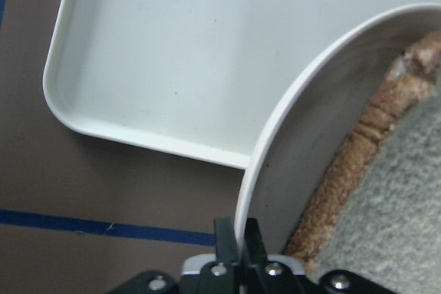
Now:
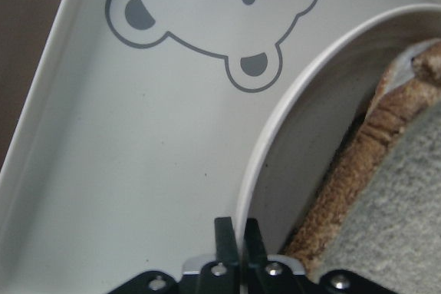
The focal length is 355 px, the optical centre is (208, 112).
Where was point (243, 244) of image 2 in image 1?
on the gripper
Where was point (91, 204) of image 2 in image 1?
[123, 61]
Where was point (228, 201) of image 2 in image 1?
[229, 60]
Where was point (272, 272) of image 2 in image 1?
on the gripper
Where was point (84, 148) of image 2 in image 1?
[115, 15]
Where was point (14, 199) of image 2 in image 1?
[65, 55]
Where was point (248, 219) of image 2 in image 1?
on the gripper
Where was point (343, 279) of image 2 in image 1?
on the gripper
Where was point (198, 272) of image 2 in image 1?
on the gripper
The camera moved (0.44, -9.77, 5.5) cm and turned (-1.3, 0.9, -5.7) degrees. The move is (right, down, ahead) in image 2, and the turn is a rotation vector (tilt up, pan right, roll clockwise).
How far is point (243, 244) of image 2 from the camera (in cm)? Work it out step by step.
In image 1: it moves with the camera, so can't triangulate
Estimated depth ≈ 13.9 cm
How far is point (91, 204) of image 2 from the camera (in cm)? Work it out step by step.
In image 1: (123, 61)
Lens distortion: small
With the camera's turn undone = (123, 61) rotated by (1.3, -0.9, 5.7) degrees = (123, 44)
Disparity in y = 44 − 204 = -160 px
Pixels from centre = 44 − 112 = -68 px
Depth = (focal length × move down − pixels from centre × move ahead) ÷ disparity = (355 × (-9.77) − (-68) × 5.5) ÷ (-160) = (-3468.35 − (-374)) ÷ (-160) = -3094.35 ÷ (-160) = 19.3 cm
